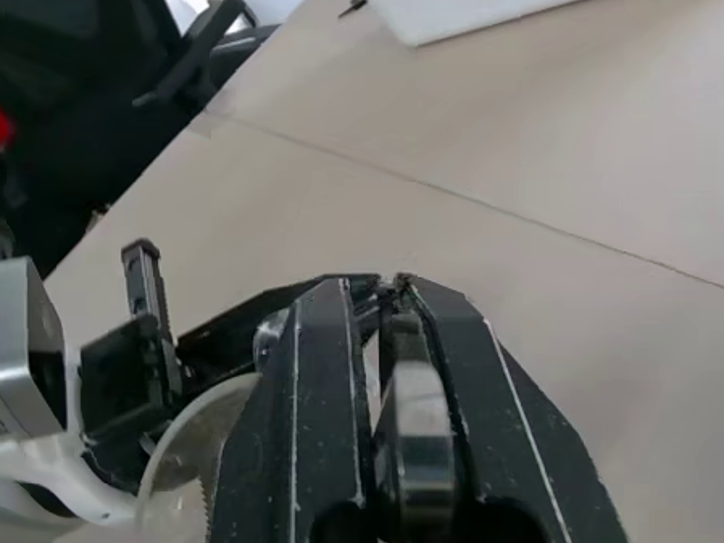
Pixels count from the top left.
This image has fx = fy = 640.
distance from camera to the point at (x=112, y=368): 197 mm
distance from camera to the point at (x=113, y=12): 982 mm
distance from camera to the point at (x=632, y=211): 290 mm
